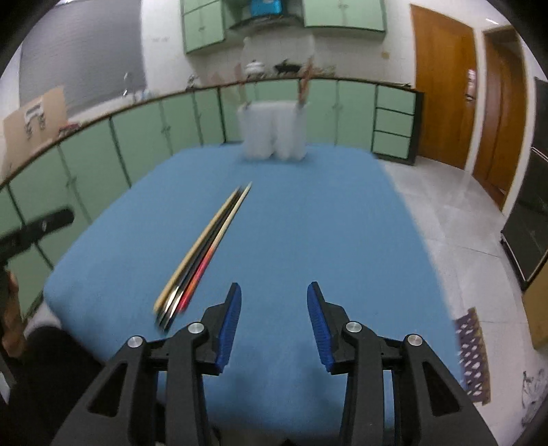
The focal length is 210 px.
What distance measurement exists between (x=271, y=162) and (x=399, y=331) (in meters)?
0.393

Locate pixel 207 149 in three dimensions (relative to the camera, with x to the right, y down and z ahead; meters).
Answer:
(-0.202, -0.255, 0.575)

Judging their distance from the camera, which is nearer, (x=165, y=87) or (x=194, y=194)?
(x=194, y=194)

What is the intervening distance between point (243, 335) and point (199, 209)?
212 mm

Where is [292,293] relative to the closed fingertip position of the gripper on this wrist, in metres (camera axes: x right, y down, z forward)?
(0.016, 0.018, 0.058)

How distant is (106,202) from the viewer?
1150 millimetres

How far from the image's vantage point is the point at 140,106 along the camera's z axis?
1167 mm

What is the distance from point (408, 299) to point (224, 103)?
253.9 cm

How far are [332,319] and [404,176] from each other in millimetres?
1885

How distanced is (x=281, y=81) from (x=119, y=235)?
2103 mm

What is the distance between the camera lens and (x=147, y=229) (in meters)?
0.280

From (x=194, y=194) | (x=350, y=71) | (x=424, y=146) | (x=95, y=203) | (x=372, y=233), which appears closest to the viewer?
(x=372, y=233)

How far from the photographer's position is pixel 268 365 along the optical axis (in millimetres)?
136

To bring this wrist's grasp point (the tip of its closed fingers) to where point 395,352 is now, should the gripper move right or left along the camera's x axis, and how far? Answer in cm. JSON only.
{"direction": "right", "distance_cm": 4.7}

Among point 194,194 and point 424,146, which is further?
point 424,146

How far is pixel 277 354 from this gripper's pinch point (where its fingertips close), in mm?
58

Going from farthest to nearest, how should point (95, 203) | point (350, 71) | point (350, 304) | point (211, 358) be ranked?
point (350, 71) > point (95, 203) > point (350, 304) > point (211, 358)

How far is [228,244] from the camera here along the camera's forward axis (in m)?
0.244

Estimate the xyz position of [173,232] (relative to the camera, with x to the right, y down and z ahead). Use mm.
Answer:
(-141, -1, 269)

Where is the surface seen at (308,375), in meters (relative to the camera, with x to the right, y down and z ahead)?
(0.025, 0.104, 0.127)

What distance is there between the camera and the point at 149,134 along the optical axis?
134.0cm

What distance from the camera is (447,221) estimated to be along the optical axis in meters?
1.031

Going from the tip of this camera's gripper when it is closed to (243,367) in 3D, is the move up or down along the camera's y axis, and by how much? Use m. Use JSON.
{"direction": "down", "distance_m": 0.065}

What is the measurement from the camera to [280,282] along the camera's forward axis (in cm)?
19.7

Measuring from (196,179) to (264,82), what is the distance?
1.974 meters

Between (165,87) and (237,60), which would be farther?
(237,60)

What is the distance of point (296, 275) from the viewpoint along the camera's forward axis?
0.203 m
